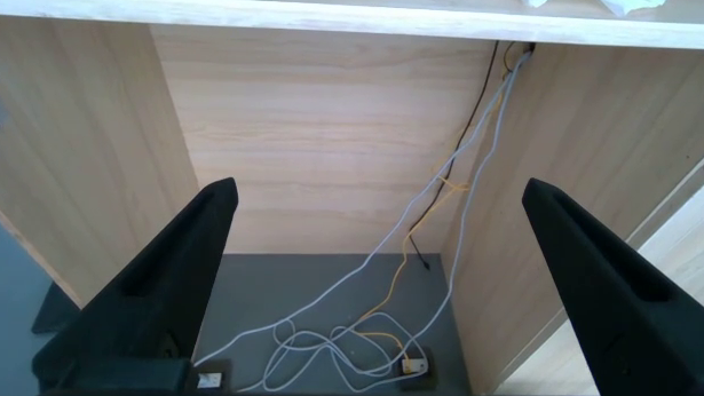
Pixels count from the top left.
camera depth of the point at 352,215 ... 112.1 cm
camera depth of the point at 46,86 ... 48.6 cm
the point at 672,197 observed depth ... 44.8 cm
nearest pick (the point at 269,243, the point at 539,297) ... The point at 539,297
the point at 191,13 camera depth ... 25.8 cm
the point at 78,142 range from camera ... 54.5 cm
